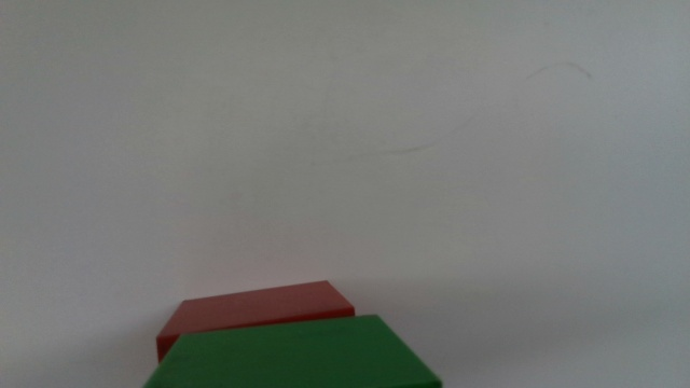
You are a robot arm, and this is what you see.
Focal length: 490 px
| the red cube at <253, 314>-to-pixel <61, 220> depth gap | 1 inch. |
| the green cube at <293, 356> camera depth | 4 inches. |
| distance from camera to pixel <345, 278> | 7 inches. |
| pixel <26, 215> → the red cube at <253, 314> length | 3 inches. |
